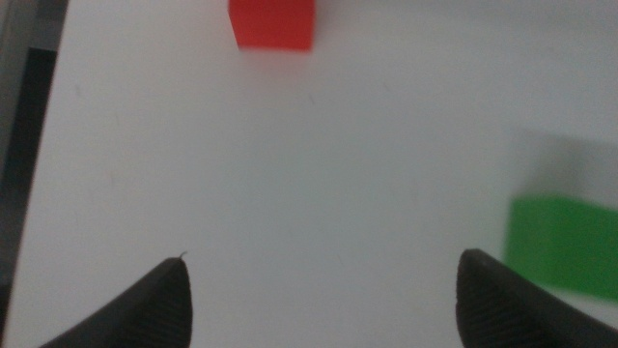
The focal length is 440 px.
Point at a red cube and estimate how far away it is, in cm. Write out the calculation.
Pixel: (271, 22)
Edge pixels: (233, 25), (313, 25)
Size in the image = 313 − 233 = 80 px
Actual size ≈ 5.1 cm
Distance = focal length × actual size ÷ size in the image = 440 × 5.1 ÷ 80 = 28.1 cm
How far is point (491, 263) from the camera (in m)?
0.11
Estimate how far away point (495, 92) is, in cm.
31.2
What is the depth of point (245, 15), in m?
0.27
